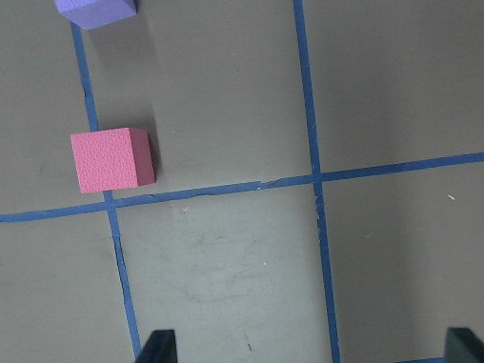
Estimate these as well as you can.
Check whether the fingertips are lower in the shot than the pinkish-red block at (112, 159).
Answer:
yes
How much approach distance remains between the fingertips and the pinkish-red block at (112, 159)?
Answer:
11.6 in
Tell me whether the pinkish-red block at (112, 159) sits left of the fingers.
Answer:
yes
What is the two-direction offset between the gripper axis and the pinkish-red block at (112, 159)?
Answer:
left: 7.2 in / up: 1.8 in
